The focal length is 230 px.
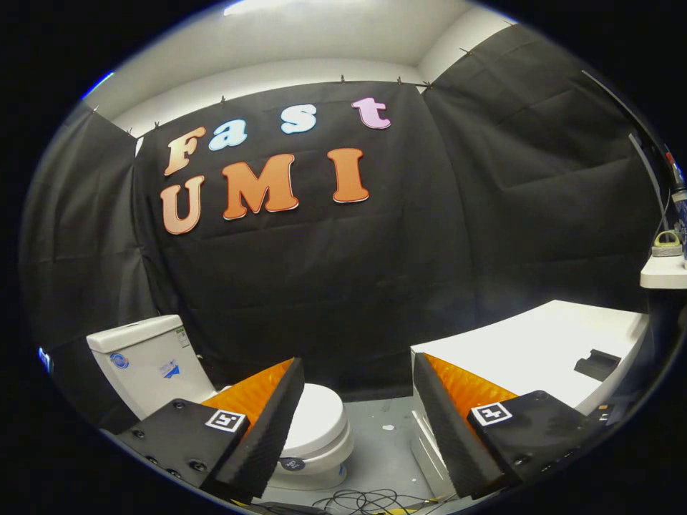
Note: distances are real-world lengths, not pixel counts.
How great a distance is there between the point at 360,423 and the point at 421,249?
133.0 cm

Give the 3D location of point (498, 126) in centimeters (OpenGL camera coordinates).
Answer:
(78.9, 80.1, -78.9)

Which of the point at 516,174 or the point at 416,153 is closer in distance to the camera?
the point at 516,174

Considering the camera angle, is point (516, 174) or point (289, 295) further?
point (289, 295)

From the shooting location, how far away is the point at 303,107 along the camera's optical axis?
1114mm

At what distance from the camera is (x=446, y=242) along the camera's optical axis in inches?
46.74

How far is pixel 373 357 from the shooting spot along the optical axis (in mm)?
1261

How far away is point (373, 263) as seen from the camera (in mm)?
1204

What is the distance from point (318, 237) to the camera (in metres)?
1.185

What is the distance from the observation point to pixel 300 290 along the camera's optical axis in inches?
47.48

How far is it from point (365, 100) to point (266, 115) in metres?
0.626

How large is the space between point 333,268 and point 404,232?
440 millimetres

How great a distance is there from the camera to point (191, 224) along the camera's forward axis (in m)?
1.138

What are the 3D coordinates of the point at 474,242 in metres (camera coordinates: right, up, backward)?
(0.729, 0.099, -1.144)

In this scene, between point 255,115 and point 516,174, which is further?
point 255,115

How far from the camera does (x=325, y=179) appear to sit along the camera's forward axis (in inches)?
45.71

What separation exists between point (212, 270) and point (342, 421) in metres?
1.117
